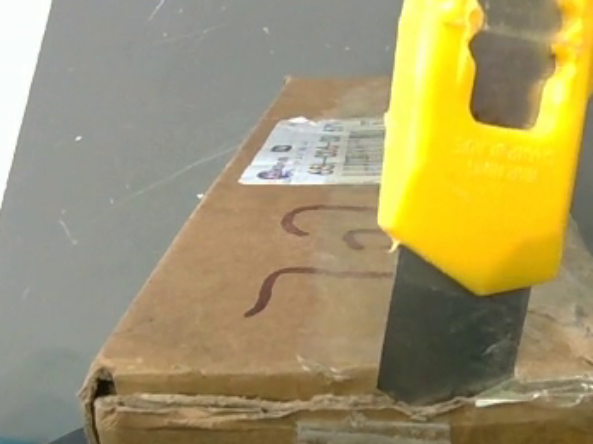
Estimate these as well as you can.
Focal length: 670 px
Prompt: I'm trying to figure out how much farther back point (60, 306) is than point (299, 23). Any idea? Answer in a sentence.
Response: My estimate is 12.4 centimetres.

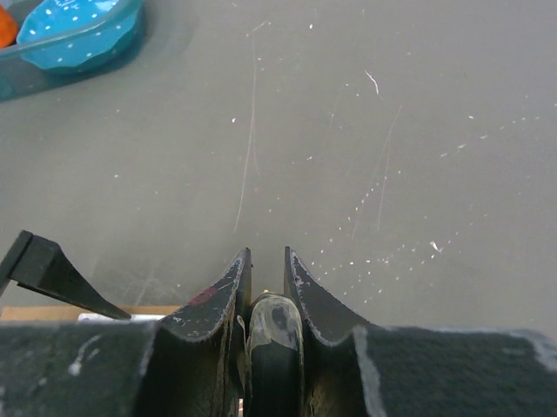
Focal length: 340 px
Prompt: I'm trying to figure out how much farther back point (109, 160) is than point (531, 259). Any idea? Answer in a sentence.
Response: My estimate is 11.9 centimetres.

